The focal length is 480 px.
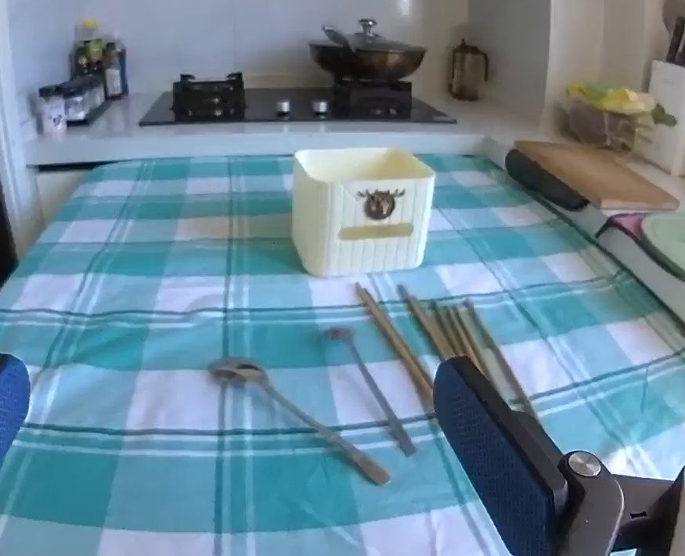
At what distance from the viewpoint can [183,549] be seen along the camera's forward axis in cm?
27.3

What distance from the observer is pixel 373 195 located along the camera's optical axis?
547 millimetres

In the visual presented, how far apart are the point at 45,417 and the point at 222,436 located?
0.503ft

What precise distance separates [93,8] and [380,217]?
122.2 cm

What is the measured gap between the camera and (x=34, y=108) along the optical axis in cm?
86.5

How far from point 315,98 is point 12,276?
37.91 inches

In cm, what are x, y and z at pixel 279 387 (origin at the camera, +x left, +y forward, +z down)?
(5.3, 42.5, 9.9)

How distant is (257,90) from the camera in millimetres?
1345

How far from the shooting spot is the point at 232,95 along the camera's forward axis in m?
1.117

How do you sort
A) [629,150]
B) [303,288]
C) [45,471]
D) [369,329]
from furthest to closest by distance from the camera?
[629,150], [303,288], [369,329], [45,471]

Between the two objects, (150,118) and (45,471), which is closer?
(45,471)

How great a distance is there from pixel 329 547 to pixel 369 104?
107.2cm

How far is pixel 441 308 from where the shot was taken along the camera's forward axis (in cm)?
54.9

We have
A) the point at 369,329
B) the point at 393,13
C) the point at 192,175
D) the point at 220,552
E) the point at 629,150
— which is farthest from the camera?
the point at 393,13

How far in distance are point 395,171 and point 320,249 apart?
173 millimetres

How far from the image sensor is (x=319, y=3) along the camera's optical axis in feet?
4.327

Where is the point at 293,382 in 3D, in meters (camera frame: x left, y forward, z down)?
(0.042, 0.431, 0.094)

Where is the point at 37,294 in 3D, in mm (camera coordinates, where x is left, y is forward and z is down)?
(353, 488, 27)

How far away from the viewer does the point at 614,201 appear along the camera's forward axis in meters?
0.678

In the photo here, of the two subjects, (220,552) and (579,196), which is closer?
(220,552)

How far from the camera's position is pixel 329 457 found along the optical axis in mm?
362

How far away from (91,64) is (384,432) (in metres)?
1.247

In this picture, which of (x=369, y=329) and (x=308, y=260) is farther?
(x=308, y=260)
